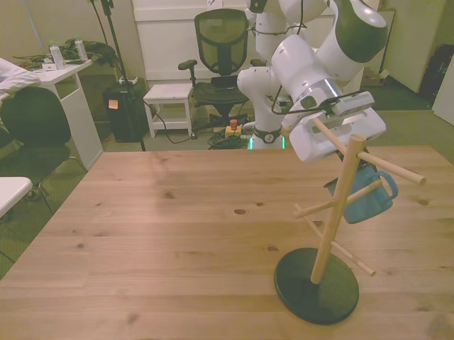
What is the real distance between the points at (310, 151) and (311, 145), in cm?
1.2
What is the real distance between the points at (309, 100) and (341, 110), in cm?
7.1
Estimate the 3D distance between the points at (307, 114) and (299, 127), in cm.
3.1
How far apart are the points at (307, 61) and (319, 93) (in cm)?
7.5
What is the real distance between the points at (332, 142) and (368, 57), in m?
0.182
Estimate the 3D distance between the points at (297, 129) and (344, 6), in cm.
25.6
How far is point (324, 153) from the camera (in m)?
0.516
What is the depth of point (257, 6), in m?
0.819
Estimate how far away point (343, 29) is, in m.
0.503
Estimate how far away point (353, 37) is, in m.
0.496
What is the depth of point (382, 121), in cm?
54.7
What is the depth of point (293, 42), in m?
0.551
